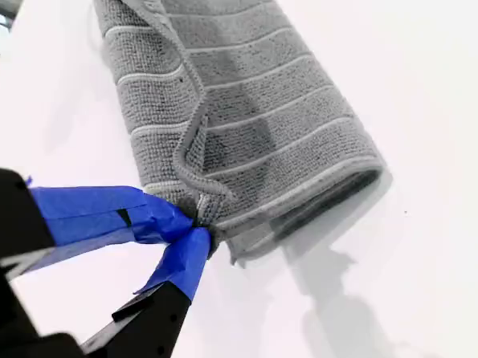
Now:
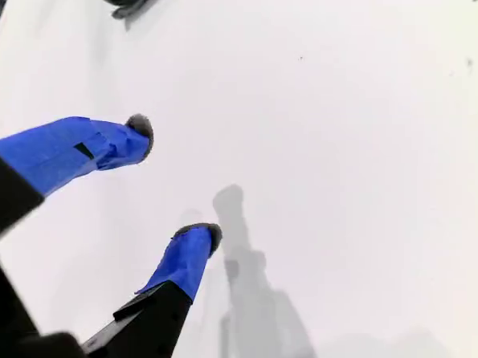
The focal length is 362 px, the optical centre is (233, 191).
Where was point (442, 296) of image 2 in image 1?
out of view
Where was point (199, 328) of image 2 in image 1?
out of view
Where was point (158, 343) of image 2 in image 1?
on the gripper
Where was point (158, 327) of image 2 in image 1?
on the gripper
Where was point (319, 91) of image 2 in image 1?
[416, 250]
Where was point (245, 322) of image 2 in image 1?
out of view
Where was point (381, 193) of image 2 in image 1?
out of view
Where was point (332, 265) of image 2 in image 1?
out of view
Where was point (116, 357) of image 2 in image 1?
on the gripper
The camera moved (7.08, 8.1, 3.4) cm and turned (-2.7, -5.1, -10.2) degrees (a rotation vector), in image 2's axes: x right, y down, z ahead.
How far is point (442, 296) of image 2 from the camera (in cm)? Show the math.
Match in image 1: out of view, so can't triangulate
Depth by eye ≈ 11.2 cm
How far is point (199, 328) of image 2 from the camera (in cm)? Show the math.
Match in image 1: out of view, so can't triangulate
Depth by eye ≈ 18.3 cm
